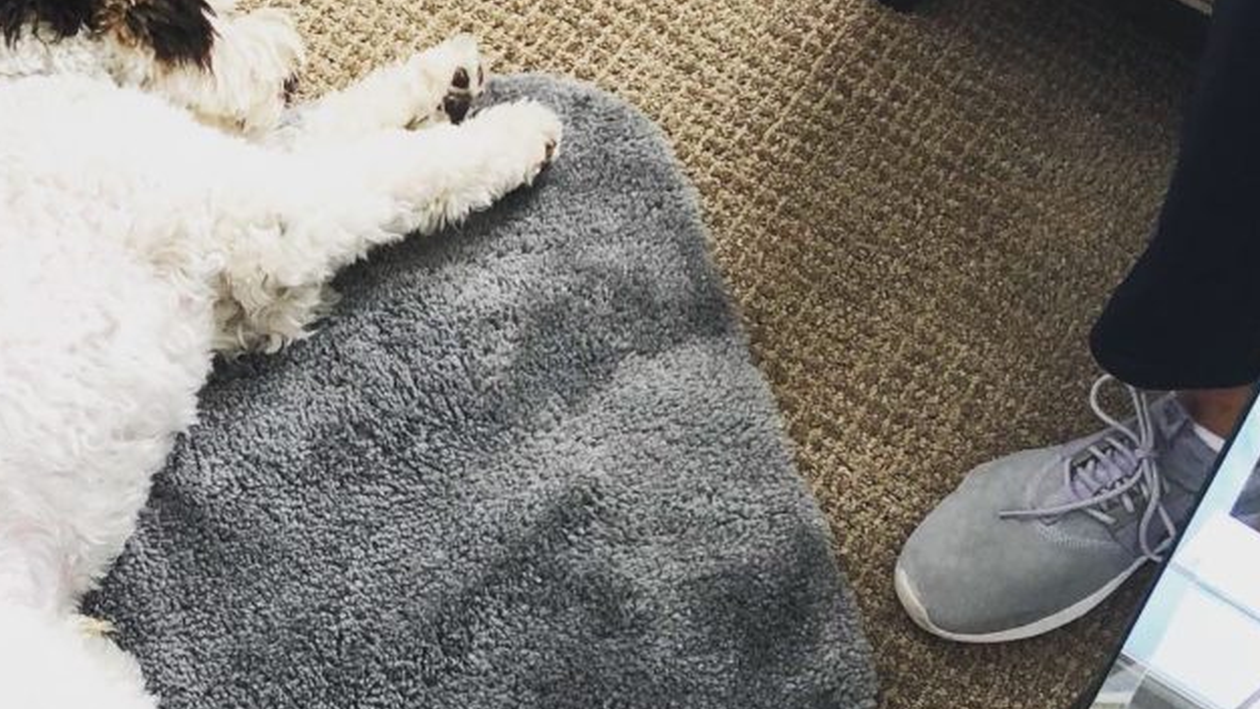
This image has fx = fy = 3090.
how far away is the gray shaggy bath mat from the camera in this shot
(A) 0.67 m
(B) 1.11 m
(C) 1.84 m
C
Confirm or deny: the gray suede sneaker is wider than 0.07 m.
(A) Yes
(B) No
A
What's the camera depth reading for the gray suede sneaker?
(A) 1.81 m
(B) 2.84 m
A
